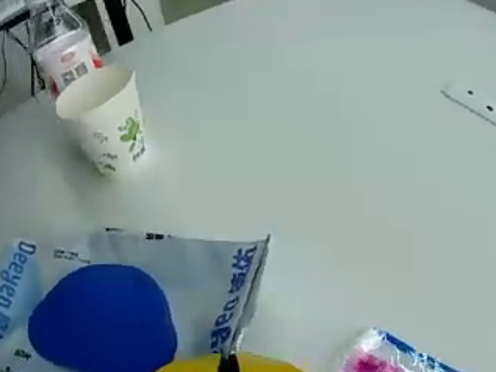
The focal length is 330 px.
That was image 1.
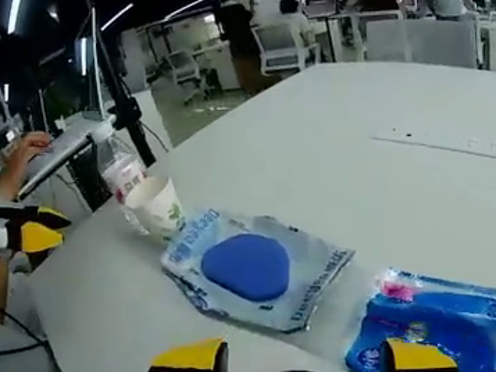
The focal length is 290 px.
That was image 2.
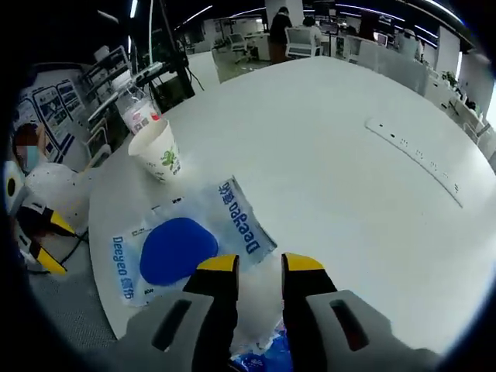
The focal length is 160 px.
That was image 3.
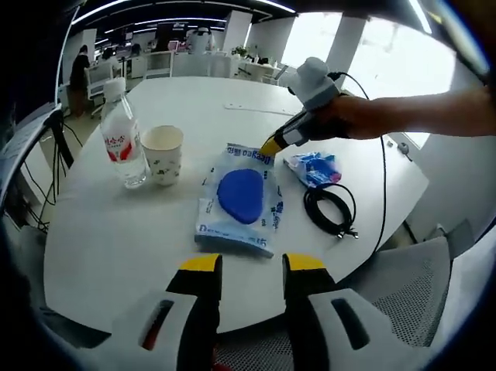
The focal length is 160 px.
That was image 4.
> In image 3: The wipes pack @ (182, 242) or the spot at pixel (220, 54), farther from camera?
the spot at pixel (220, 54)
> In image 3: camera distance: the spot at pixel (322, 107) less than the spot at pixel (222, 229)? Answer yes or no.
no
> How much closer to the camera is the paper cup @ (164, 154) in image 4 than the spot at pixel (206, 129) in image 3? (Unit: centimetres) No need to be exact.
11 centimetres
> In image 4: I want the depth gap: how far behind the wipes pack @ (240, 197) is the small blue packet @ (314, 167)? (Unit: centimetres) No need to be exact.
roughly 10 centimetres
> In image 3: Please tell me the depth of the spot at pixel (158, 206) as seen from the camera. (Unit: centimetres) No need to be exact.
roughly 19 centimetres
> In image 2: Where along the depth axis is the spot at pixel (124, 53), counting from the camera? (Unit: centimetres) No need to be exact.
roughly 472 centimetres
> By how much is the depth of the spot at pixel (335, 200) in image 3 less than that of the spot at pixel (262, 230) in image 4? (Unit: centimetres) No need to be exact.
5 centimetres
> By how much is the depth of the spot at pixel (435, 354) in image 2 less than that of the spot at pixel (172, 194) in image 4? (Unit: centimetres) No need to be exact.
17 centimetres
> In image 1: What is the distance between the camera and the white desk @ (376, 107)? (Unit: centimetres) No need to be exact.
roughly 32 centimetres
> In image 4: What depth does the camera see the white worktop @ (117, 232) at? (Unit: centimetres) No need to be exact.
roughly 17 centimetres
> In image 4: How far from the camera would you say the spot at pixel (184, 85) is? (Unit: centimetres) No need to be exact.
roughly 67 centimetres
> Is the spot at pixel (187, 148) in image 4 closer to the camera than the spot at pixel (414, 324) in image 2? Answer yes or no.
no
